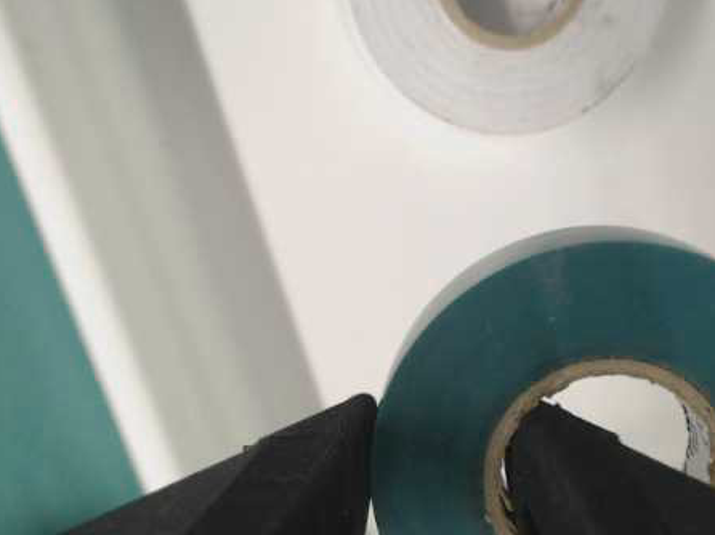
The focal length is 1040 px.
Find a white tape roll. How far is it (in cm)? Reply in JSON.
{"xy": [497, 64], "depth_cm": 24.1}
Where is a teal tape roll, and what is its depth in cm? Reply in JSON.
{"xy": [569, 297], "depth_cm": 13.9}
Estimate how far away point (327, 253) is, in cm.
26.5
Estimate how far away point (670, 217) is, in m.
0.275
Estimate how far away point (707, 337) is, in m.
0.142
